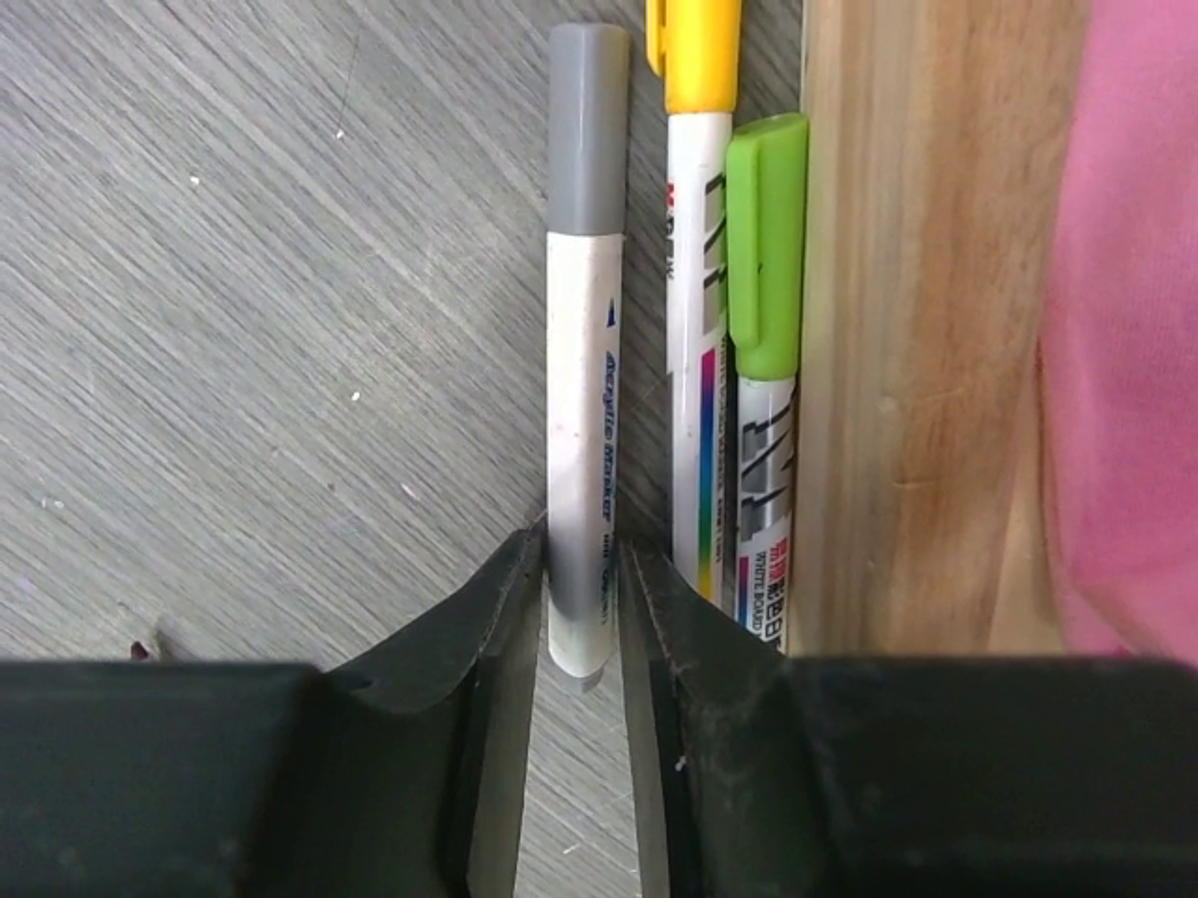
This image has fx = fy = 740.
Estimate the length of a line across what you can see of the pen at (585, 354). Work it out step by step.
Physical size ≈ 1.2 cm
Endpoints: (547, 354), (618, 355)
Apparent size = √((618 - 547)² + (355 - 354)²) = 71 px
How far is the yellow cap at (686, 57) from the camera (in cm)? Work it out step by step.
Physical size ≈ 1.3 cm
Endpoints: (648, 57), (736, 57)
Apparent size = 736 - 648 = 88 px
Depth = focal length · physical size / apparent size = 740 · 1.3 / 88 = 10.9 cm
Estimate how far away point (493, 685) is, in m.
0.081
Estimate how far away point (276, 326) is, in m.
0.136
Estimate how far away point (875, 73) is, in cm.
8.2
